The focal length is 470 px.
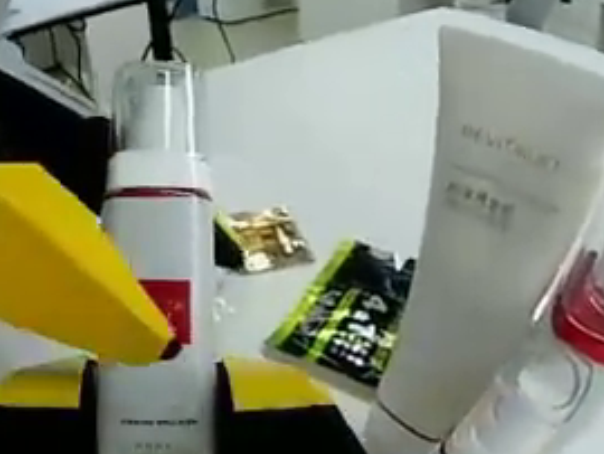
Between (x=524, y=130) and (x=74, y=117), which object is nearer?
(x=524, y=130)

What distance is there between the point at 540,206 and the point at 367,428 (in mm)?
144

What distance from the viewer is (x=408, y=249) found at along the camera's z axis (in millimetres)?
343

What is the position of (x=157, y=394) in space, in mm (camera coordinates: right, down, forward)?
(-30, 39, 100)

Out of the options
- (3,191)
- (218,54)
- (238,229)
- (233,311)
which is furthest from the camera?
(218,54)

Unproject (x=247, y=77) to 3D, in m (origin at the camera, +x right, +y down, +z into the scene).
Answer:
(-0.069, -0.199, 0.608)

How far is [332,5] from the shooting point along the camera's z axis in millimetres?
2688

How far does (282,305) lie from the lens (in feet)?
0.96

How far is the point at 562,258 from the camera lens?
0.13 m

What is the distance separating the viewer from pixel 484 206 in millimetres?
137

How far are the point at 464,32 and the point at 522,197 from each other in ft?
0.16

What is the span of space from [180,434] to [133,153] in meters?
0.07

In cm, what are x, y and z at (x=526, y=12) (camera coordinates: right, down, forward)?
(104.7, -84.6, 175.6)

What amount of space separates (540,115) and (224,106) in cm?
45.6

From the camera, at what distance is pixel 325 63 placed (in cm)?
65.8

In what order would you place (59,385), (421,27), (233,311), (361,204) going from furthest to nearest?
(421,27)
(361,204)
(233,311)
(59,385)

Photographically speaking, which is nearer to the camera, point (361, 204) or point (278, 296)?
point (278, 296)

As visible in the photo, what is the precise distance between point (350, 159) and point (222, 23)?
3412mm

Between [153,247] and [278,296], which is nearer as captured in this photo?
[153,247]

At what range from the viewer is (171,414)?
9.8 cm

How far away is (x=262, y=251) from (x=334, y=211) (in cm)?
7.5

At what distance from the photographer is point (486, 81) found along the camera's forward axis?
0.12 m

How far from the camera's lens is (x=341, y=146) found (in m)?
0.46
